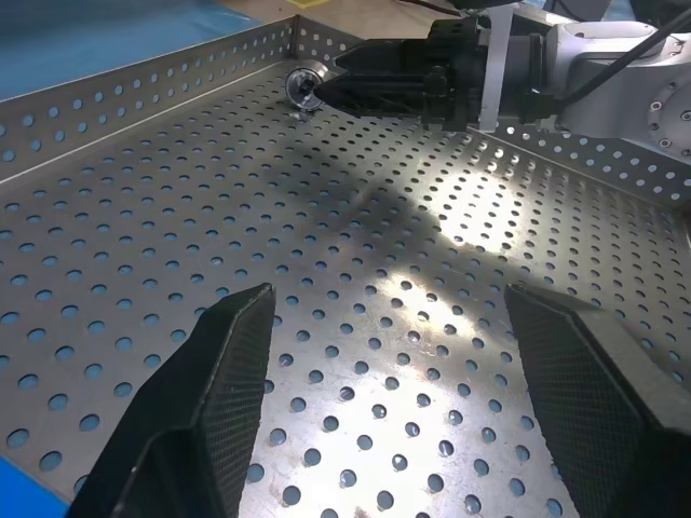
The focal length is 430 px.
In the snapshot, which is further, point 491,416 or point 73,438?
point 491,416

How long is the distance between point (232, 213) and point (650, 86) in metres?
0.234

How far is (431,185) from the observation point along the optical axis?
31.3 cm

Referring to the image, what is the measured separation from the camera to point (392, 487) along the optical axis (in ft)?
0.527

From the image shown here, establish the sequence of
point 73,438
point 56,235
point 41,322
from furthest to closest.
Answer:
point 56,235 → point 41,322 → point 73,438

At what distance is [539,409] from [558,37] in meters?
0.232

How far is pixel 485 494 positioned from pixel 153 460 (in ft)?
0.491

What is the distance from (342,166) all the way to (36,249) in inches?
7.41

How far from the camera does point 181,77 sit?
313mm

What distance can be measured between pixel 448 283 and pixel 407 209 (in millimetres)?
64

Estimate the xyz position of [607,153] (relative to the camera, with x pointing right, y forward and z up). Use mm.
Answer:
(226, 367, 93)

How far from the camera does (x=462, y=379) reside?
201mm

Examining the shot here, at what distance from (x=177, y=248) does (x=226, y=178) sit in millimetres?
67

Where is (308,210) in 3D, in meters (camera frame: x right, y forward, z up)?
(-0.024, 0.259, 0.030)

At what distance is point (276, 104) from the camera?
34.8 centimetres

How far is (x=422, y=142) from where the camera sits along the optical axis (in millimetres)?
358

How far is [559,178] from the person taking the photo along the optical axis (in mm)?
363

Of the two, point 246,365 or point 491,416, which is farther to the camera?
point 491,416

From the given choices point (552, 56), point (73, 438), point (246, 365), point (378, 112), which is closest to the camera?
point (246, 365)

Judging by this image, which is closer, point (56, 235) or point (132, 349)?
point (132, 349)

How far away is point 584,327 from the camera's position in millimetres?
73

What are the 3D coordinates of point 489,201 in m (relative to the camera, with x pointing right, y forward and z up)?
(0.106, 0.316, 0.044)

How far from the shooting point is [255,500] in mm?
147
